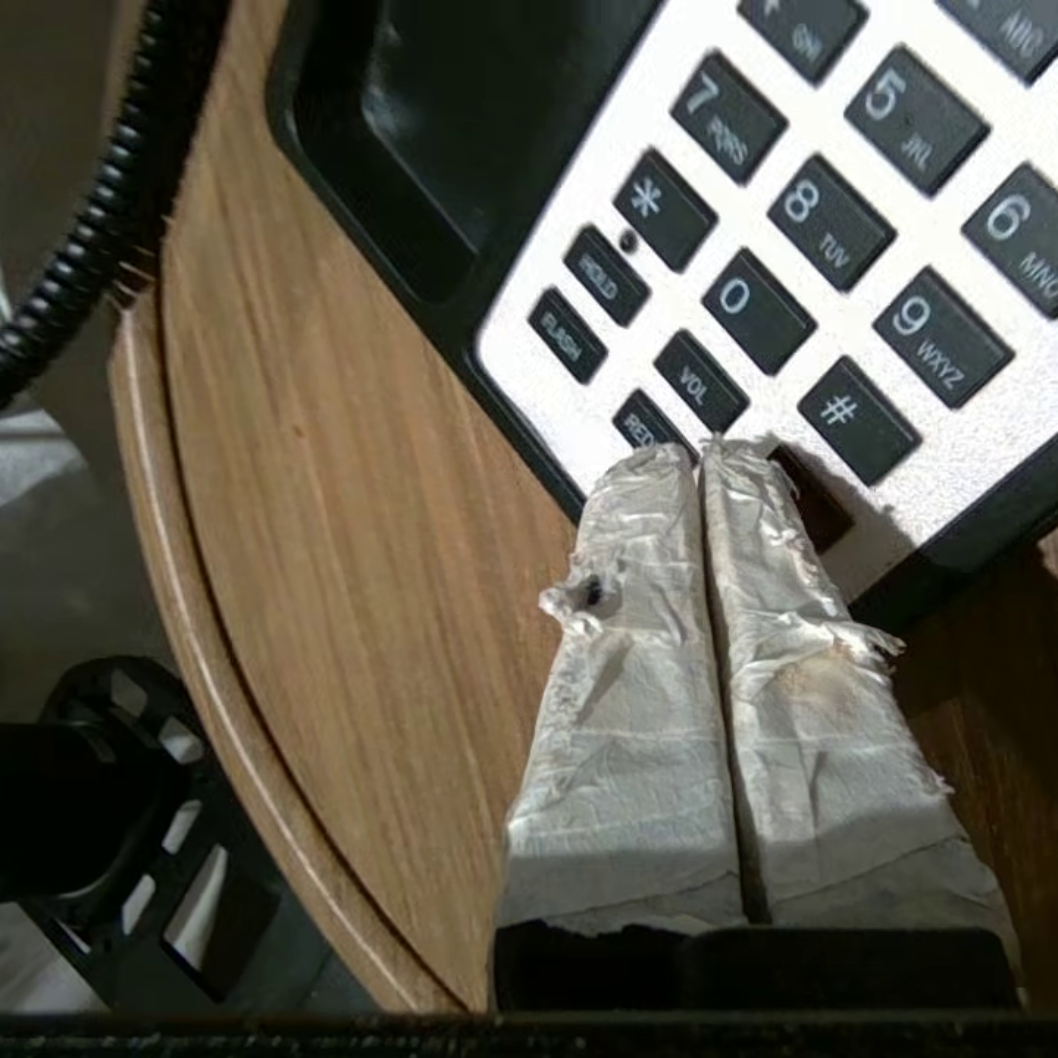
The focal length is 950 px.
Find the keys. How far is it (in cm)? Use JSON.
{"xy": [844, 222], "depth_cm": 11.5}
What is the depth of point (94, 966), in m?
0.487
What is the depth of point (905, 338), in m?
0.114
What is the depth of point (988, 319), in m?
0.109
